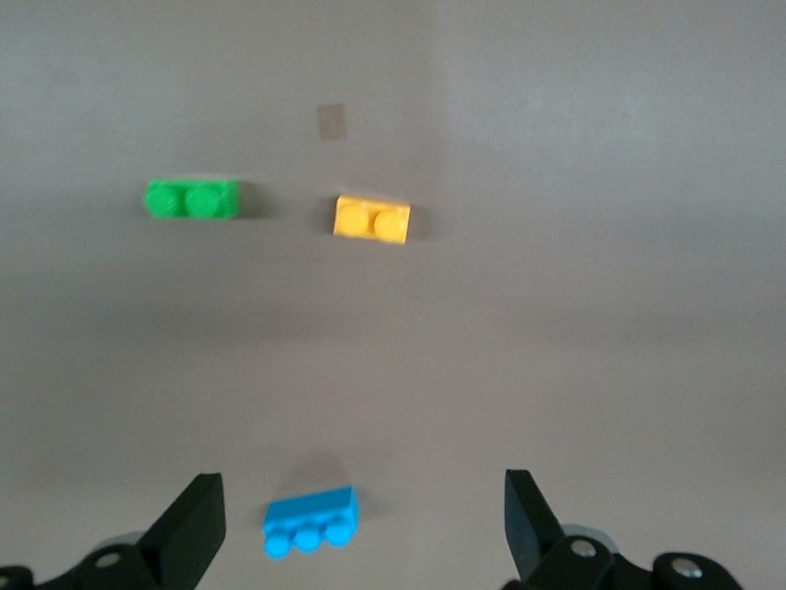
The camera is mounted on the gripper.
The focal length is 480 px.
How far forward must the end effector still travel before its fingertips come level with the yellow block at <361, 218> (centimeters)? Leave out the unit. 24.3
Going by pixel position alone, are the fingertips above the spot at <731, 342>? no
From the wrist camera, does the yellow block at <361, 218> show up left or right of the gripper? left
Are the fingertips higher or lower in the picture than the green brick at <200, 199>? lower
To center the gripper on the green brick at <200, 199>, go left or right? left
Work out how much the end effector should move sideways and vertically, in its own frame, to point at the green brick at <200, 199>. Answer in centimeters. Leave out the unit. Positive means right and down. [-14.9, -12.4]
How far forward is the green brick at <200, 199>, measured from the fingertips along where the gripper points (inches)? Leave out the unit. 9.1
